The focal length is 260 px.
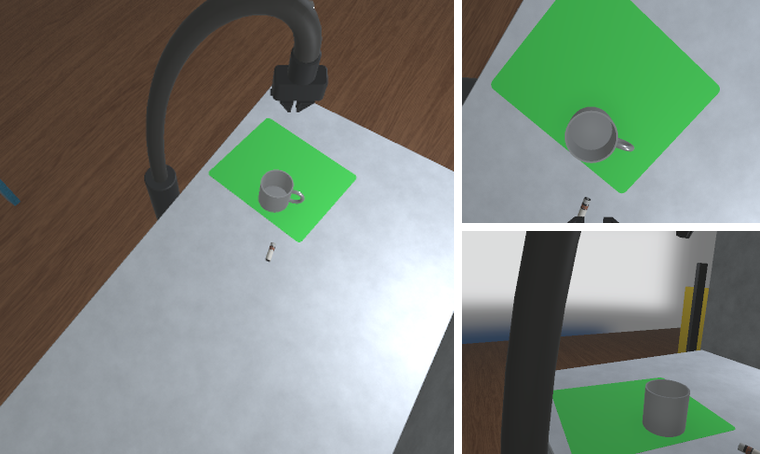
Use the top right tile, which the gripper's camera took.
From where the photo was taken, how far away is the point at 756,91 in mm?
513

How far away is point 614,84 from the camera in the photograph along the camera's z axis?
0.489 metres

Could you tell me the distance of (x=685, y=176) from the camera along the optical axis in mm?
519

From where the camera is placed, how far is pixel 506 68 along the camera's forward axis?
1.541 feet

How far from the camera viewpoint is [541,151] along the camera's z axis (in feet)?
1.607

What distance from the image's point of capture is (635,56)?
1.599ft

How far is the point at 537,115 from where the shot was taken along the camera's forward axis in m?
0.482

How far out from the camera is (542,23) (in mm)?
468

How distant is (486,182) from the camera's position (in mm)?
486
